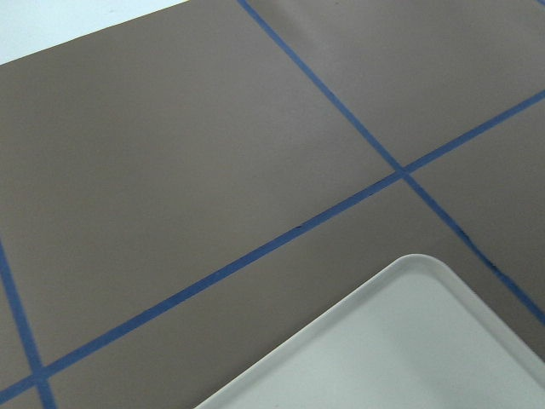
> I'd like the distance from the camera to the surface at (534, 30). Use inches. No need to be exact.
22 inches.
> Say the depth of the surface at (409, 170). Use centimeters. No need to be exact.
44 centimeters.
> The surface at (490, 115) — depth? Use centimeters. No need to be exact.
48 centimeters.
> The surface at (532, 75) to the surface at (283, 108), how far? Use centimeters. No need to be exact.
33 centimeters.
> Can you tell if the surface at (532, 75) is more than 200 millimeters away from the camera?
Yes.
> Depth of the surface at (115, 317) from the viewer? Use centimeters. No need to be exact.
35 centimeters.
